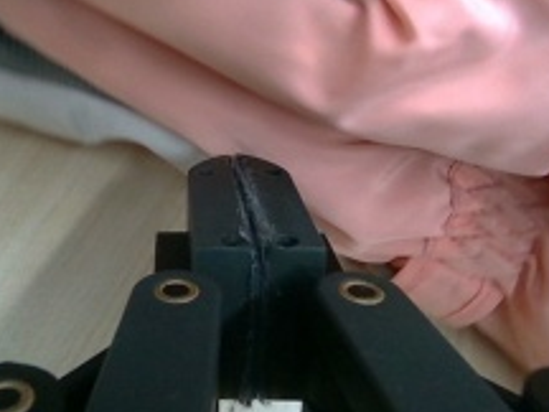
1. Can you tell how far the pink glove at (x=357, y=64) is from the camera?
4.1 in
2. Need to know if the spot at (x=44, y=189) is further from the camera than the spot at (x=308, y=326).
yes
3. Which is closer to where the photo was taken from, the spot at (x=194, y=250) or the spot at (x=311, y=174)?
the spot at (x=194, y=250)
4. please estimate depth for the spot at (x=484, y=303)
5.2 in
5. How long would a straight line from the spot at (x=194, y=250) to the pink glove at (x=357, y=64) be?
2.0 in
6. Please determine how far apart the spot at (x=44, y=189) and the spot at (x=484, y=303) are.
4.0 in
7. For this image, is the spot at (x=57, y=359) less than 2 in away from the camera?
no
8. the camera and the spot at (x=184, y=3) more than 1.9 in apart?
yes
